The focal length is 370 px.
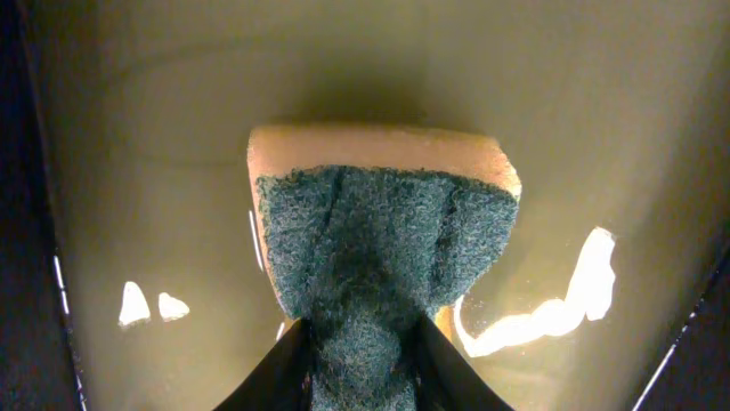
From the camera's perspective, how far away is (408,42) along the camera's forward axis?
0.08 metres

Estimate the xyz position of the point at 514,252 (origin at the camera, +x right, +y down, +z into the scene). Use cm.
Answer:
(4.1, 1.3, 10.2)

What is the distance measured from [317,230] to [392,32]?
46 mm

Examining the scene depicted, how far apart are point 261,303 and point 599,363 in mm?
108

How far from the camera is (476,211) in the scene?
0.08 m

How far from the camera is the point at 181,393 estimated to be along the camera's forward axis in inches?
4.69

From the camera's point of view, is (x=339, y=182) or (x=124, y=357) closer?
(x=339, y=182)

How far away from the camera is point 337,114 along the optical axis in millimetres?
87

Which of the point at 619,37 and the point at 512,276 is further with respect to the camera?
the point at 512,276

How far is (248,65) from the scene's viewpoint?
0.08 meters

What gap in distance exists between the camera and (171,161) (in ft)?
0.29

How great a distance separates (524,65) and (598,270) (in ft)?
0.20

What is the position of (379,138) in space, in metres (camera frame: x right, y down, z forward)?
(0.003, -0.015, 0.084)

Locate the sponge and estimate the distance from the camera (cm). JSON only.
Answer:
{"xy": [382, 228], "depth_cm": 7.6}

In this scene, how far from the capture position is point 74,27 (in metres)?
0.08

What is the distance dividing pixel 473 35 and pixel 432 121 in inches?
0.80

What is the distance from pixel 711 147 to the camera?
0.300 feet
